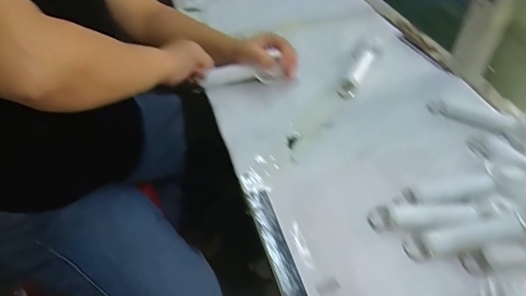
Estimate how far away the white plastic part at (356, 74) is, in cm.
65.3
